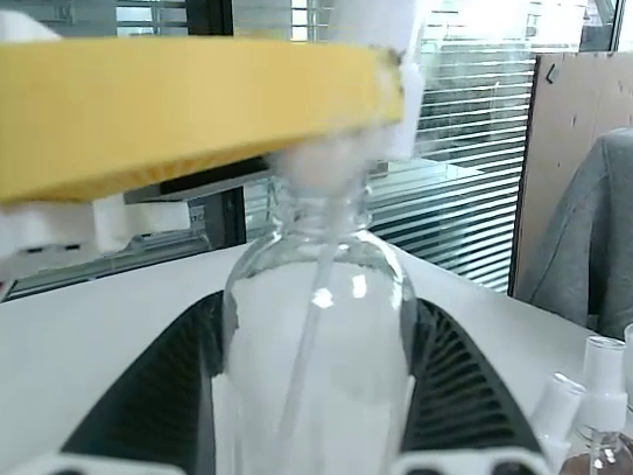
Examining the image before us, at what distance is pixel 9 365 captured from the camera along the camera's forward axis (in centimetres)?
50.7

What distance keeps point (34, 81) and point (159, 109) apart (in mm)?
19

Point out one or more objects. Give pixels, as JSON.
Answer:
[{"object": "clear bottle", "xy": [315, 403]}, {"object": "brown board", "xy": [582, 152]}]

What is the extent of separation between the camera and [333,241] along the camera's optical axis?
0.373 feet

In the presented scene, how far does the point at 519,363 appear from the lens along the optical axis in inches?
20.91

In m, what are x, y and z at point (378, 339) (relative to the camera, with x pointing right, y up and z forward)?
(0.014, -0.023, 0.119)

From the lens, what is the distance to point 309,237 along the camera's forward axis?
114mm

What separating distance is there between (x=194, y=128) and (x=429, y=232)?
109.8 cm

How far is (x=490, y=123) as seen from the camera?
3.740ft

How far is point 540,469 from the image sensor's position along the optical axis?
0.248 ft

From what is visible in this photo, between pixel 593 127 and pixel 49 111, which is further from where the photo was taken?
pixel 593 127

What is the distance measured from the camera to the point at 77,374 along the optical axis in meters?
0.49

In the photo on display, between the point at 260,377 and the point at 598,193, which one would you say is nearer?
the point at 260,377

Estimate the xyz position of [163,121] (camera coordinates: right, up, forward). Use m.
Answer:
(-0.024, 0.018, 0.081)

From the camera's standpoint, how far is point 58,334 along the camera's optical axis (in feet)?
1.84

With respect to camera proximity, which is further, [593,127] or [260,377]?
[593,127]

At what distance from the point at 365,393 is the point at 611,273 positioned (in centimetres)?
51.9

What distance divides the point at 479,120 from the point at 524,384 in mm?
757
